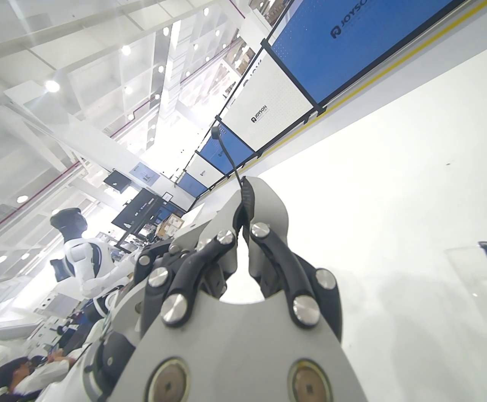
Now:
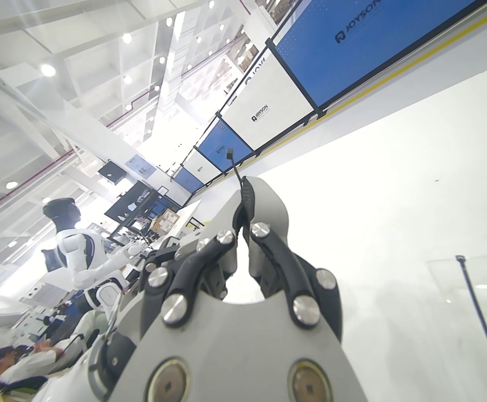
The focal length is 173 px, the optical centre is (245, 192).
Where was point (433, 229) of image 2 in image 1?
[447, 216]
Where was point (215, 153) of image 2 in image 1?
[217, 156]
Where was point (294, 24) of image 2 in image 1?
[288, 23]
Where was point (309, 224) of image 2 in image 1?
[312, 220]
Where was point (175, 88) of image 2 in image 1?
[175, 95]
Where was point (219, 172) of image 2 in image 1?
[222, 175]
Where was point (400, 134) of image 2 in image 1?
[404, 120]
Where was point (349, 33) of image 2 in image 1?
[344, 27]
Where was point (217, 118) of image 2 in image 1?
[216, 121]
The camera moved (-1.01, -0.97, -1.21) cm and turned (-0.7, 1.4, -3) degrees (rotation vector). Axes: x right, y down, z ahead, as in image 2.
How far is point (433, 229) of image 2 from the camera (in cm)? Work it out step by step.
In image 1: (447, 216)
Lens distortion: small
Without the rotation = (447, 216) rotated by (0.7, -1.4, 3) degrees = (435, 223)
Parallax in y = 223 − 229 = -6 px, too small to triangulate
Depth ≈ 19.8 cm
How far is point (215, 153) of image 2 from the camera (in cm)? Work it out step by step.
In image 1: (217, 156)
Lens distortion: small
Without the rotation = (217, 156) rotated by (0.7, -1.4, 3) degrees = (215, 152)
Parallax in y = 152 − 153 = -1 px, too small to triangulate
Depth ≈ 362.7 cm
